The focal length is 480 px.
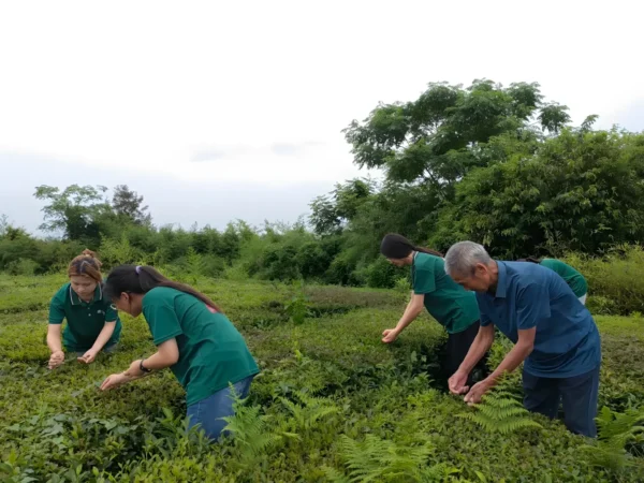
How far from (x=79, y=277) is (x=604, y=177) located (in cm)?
1102

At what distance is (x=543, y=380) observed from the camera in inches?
135

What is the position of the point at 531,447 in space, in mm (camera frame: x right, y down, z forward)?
(1073, 1051, 2463)

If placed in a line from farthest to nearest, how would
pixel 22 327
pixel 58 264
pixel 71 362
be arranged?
pixel 58 264
pixel 22 327
pixel 71 362

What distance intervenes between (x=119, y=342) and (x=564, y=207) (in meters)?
9.75

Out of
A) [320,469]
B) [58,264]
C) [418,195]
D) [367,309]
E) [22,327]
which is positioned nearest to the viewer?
[320,469]

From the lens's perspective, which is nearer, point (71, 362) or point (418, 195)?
point (71, 362)

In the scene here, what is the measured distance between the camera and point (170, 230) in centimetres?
2277

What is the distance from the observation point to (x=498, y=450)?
7.95ft

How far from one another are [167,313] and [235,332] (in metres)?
0.48

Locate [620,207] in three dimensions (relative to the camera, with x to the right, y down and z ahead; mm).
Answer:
(6693, -757, 10789)

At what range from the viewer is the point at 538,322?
306cm

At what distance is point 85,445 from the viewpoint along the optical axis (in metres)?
2.56

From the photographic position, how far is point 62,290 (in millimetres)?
4121

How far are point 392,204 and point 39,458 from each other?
13.5 meters

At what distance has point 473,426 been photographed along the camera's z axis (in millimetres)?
2719

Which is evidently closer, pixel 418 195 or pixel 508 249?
pixel 508 249

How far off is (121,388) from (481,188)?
10.3m

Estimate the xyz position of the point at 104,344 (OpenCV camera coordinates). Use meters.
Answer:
(-1.88, 0.89, 4.17)

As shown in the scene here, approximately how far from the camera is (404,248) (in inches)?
166

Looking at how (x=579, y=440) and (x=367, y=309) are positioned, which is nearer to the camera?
(x=579, y=440)

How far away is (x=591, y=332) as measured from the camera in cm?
325

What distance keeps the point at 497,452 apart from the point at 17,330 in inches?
216
